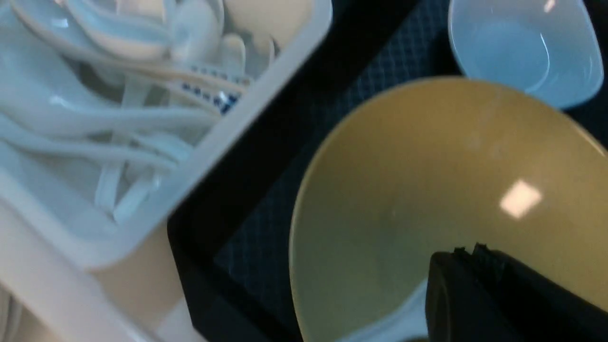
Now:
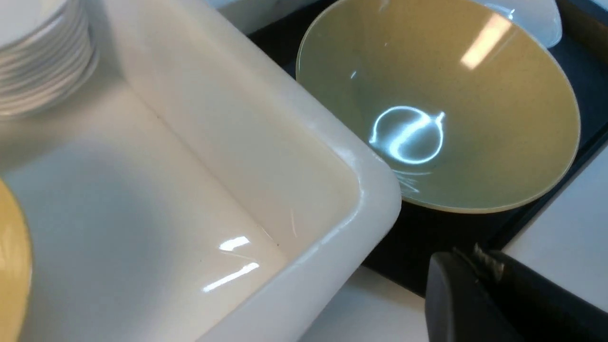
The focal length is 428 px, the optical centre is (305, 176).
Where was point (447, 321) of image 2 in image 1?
on the gripper
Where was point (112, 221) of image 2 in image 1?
out of view
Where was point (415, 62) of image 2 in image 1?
[430, 169]
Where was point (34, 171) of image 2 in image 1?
out of view
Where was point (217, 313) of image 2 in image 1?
out of view
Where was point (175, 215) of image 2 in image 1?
out of view
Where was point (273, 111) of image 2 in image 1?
out of view
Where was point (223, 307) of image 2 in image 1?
out of view
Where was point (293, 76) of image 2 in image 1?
[279, 212]
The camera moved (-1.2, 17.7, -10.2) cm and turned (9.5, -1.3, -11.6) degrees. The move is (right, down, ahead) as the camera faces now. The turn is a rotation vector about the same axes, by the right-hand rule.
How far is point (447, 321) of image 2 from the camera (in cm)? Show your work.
Match in image 1: it moves with the camera, so can't triangulate
Depth by eye: about 9.7 cm
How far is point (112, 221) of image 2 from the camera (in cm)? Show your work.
Match in image 1: out of view, so can't triangulate
Depth by eye: about 33.6 cm
